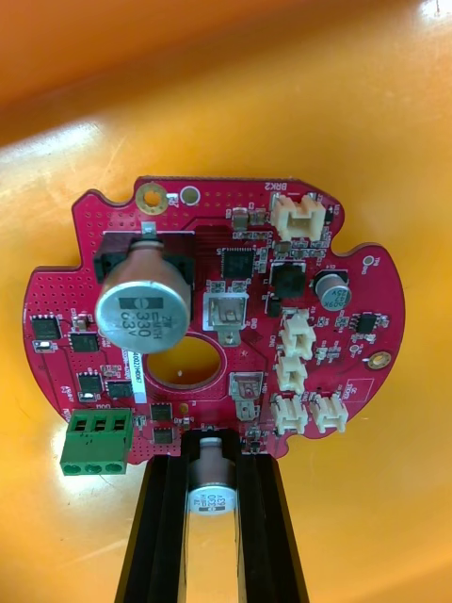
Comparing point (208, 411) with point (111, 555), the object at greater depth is point (111, 555).
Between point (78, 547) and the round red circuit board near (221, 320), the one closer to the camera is the round red circuit board near (221, 320).
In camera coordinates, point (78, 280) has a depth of 81 mm.
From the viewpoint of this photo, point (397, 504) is 146 mm away.
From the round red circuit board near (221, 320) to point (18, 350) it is 54 mm.
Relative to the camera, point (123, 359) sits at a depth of 92 mm.
